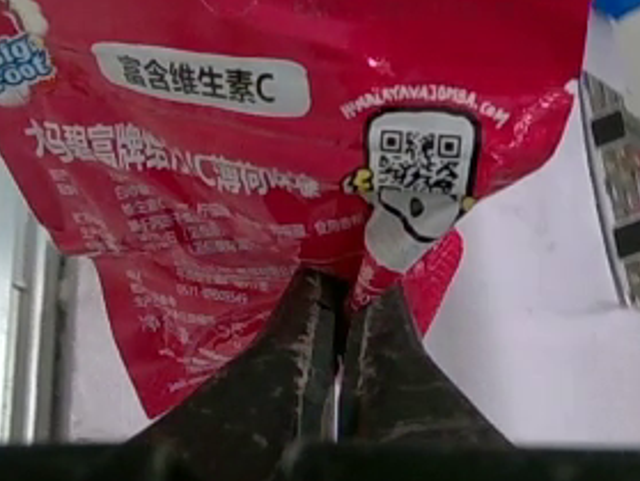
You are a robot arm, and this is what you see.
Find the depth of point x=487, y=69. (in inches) 4.4 inches
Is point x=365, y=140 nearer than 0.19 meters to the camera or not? Yes
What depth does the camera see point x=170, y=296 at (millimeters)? 153 millimeters
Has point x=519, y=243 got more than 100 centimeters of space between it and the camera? No
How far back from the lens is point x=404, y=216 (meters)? 0.125 meters
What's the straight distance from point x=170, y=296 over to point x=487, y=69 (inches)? 2.7 inches
